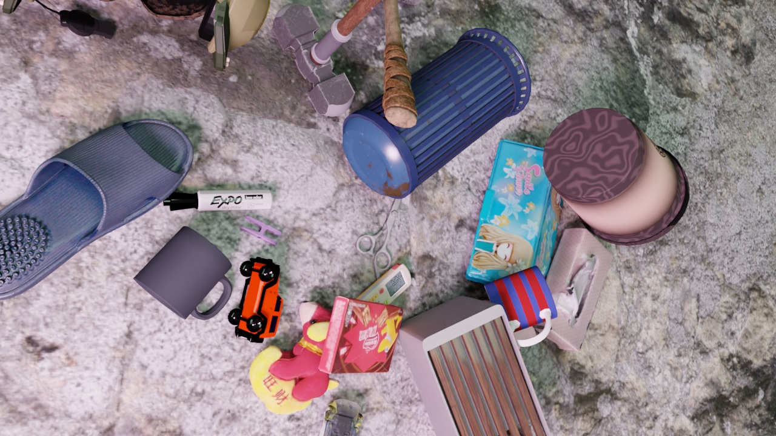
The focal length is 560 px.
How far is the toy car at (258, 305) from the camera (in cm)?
66.4
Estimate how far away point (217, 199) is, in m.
0.657
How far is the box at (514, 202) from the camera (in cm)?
85.7
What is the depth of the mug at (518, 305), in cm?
74.2
